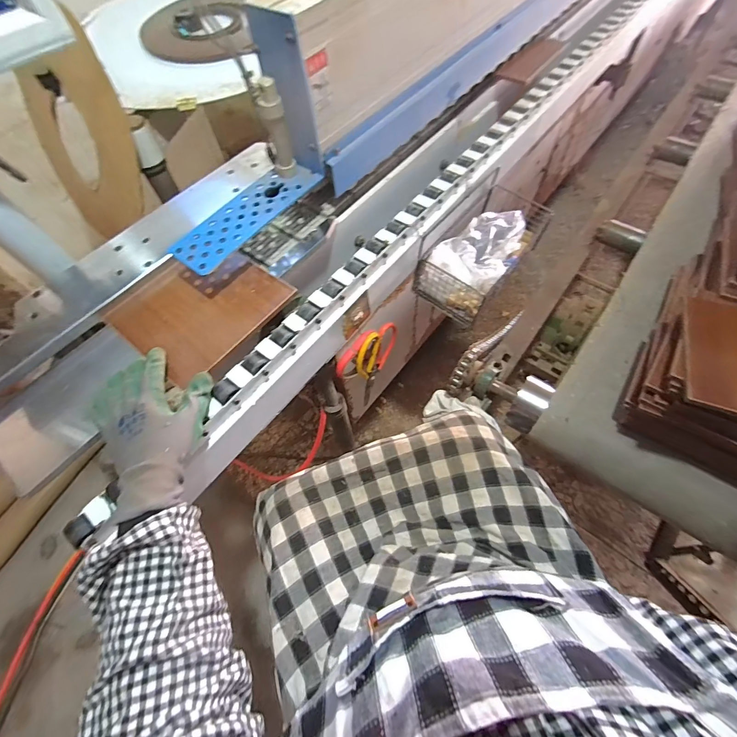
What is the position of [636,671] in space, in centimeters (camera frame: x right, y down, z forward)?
(15.2, 17.1, 20.7)

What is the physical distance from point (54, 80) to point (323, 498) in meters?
1.120

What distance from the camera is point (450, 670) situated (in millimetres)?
219

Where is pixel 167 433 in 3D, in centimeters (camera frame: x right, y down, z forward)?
(-20.7, 6.7, 37.5)

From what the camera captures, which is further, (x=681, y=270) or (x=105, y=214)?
(x=105, y=214)

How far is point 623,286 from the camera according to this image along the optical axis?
77.2cm

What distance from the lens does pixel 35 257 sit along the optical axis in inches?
22.30

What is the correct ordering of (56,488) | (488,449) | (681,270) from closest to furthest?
(488,449)
(681,270)
(56,488)

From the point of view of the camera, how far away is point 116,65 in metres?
0.948

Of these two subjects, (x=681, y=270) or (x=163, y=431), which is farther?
(x=681, y=270)

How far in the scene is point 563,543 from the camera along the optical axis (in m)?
0.483

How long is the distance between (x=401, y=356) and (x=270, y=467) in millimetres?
629

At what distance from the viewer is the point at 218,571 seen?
3.606ft

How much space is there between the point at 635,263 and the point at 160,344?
3.027 ft

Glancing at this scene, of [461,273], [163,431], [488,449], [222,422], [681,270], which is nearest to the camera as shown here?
[163,431]

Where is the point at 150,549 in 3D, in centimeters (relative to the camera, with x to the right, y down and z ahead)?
(-19.2, 16.0, 32.3)

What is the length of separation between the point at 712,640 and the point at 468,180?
25.57 inches

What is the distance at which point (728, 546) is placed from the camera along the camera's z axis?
551 mm

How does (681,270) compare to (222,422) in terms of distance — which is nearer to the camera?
(222,422)

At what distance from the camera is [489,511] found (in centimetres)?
52.5

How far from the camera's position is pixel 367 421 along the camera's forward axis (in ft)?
4.514

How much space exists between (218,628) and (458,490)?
0.362 m

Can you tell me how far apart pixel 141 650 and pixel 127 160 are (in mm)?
976
